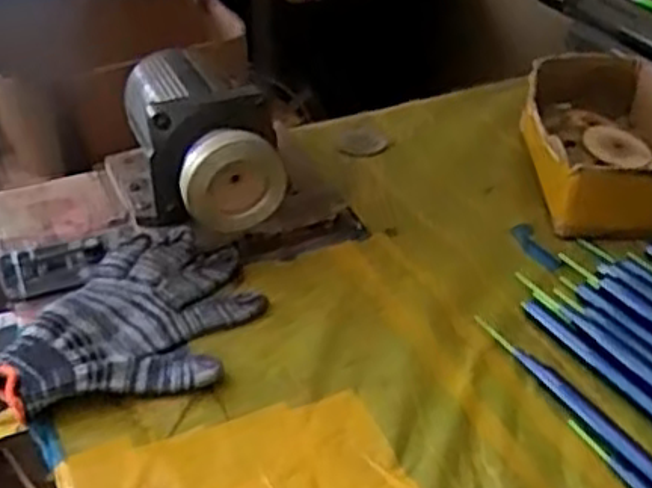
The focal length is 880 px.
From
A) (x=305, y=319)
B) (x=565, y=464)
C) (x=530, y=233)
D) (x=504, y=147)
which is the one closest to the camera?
(x=565, y=464)

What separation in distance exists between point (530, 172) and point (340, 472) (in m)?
0.340

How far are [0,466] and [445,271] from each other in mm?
900

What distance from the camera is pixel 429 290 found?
62.9cm

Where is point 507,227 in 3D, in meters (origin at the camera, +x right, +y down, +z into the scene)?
(0.143, -0.013, 0.682)

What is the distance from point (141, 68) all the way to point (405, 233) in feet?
0.795

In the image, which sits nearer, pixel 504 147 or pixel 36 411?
pixel 36 411

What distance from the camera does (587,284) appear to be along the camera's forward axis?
617 millimetres

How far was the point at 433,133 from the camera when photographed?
2.613 ft

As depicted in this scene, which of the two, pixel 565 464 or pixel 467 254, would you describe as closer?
pixel 565 464

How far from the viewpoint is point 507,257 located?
0.652 metres

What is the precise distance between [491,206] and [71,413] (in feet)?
1.166

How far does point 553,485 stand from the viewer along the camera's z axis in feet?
1.612

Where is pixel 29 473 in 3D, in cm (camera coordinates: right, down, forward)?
(-42.7, 33.1, 129.8)

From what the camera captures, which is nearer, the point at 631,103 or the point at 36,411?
the point at 36,411

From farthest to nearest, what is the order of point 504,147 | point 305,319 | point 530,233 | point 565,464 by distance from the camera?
point 504,147 → point 530,233 → point 305,319 → point 565,464

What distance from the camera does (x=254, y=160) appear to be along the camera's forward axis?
0.620 meters

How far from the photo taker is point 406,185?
728 mm

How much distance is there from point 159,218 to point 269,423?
212 millimetres

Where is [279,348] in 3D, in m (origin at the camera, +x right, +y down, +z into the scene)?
(-0.030, 0.069, 0.582)

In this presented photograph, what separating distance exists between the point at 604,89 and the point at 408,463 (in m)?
0.444

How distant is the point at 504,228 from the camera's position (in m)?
0.680

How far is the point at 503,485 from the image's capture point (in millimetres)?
491
